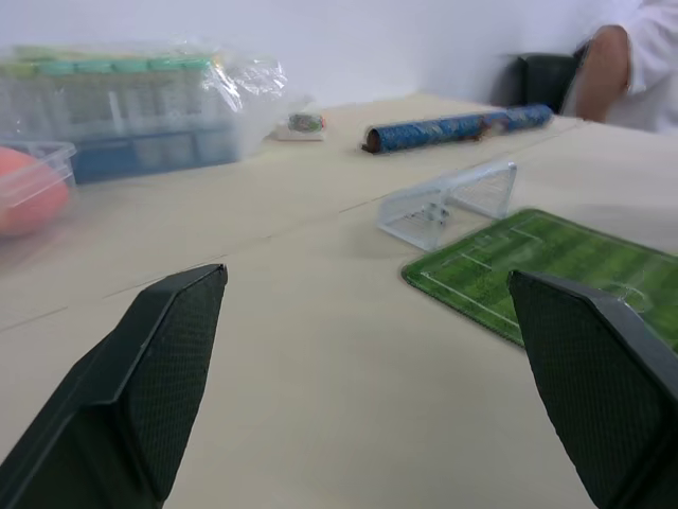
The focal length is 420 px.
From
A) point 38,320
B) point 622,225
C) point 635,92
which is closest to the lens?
point 38,320

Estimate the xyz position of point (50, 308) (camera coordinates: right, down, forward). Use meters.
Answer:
(-0.179, 0.033, 0.257)

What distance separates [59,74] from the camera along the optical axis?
0.376 m

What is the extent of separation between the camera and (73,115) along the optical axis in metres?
0.401

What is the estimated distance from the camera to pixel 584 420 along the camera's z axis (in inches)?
2.79

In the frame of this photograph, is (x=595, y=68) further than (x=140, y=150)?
Yes

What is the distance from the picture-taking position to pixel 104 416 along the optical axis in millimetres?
55

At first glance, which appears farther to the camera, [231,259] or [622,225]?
[622,225]

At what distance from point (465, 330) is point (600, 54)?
3.434ft

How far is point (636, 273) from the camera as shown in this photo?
300 mm

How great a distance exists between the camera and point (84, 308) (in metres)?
0.258

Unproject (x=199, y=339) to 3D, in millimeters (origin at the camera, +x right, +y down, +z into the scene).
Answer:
(-27, 17, 82)

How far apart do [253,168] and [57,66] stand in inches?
8.12

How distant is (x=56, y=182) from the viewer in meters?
0.338

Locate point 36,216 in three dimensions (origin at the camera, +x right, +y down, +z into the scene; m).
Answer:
(-0.239, -0.031, 0.327)

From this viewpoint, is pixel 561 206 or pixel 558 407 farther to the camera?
pixel 561 206

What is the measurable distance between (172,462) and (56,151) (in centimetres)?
37.3

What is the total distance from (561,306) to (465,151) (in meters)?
0.531

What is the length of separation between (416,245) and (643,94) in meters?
1.019

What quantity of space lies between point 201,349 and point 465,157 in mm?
523

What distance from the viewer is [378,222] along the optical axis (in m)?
0.357

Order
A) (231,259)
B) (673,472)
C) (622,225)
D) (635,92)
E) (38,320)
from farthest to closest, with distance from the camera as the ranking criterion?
1. (635,92)
2. (622,225)
3. (231,259)
4. (38,320)
5. (673,472)

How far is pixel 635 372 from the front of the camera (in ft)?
0.201
